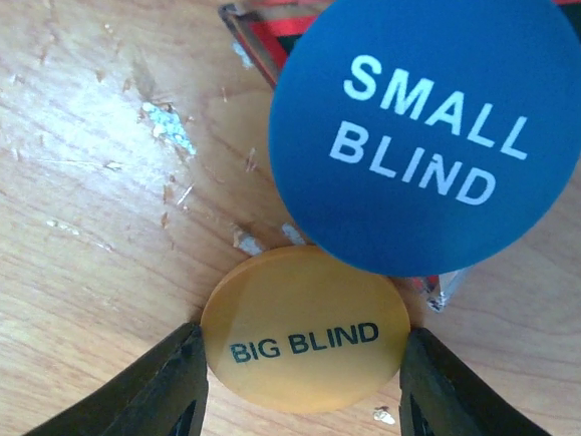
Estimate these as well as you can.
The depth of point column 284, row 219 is 0.081 m.
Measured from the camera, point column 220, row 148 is 0.075 m away.
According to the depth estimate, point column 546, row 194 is 0.061 m from the camera.
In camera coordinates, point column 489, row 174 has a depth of 0.060 m.
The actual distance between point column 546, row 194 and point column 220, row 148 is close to 0.057 m.
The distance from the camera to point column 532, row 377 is 0.098 m.
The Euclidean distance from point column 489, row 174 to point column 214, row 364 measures 0.071 m.
